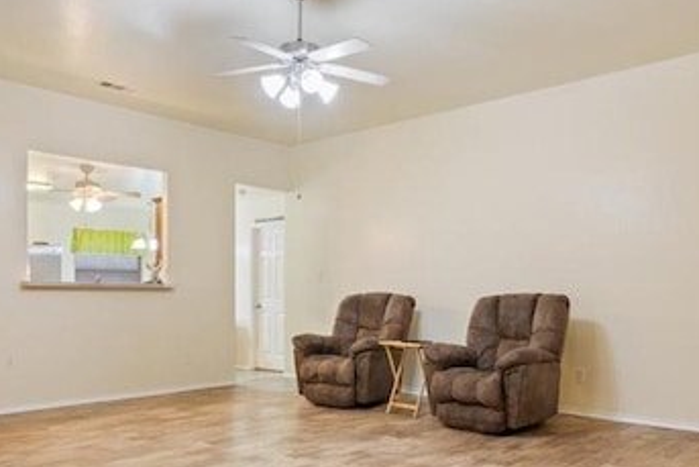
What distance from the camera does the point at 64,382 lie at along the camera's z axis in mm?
5682

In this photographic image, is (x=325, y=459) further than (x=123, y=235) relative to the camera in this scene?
No

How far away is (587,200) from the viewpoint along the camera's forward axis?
5.35m

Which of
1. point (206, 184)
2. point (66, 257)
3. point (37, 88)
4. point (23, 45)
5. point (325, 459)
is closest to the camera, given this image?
point (325, 459)

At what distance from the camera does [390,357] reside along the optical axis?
18.8ft

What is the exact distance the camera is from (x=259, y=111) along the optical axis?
637cm

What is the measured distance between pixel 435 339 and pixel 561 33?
3.06m

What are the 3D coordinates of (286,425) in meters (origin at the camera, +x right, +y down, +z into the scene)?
(-0.50, 1.52, 4.84)

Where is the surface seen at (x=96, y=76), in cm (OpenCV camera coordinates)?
(-209, -128, 537)

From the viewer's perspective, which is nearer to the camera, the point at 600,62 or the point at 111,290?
the point at 600,62

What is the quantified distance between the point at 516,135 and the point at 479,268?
125 centimetres

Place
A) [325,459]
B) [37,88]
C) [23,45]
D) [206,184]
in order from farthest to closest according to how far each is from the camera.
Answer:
[206,184], [37,88], [23,45], [325,459]

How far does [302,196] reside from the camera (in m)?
7.72

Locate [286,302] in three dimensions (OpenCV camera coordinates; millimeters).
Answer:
(-792, 885, 7845)

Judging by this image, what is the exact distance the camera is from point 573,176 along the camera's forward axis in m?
5.45

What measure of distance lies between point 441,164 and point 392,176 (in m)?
0.63

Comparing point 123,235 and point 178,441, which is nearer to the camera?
point 178,441

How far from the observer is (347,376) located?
5537 millimetres

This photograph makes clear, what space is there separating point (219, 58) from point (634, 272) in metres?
3.66

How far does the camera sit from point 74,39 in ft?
15.0

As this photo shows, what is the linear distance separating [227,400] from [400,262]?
2.26 m

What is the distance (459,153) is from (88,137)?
353cm

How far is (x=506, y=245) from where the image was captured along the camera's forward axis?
229 inches
